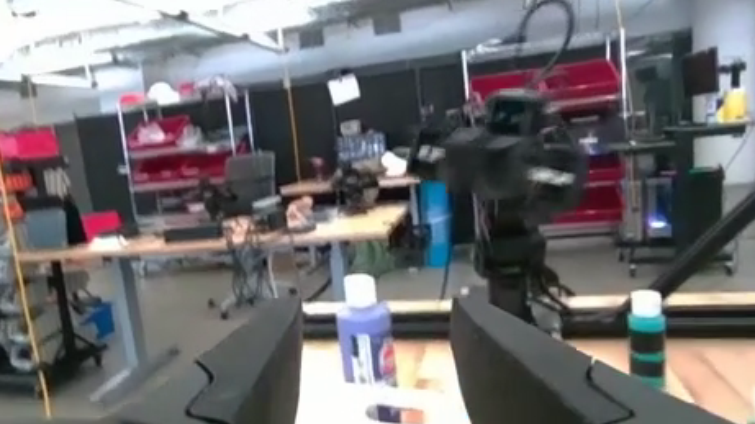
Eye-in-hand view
Under 7.8 inches from my fingertips to the blue bottle at (x=366, y=323)? Return a boolean.
Answer: false
Under 20 inches from my fingertips to the white cap at (x=357, y=284)? Return a boolean.
Answer: true
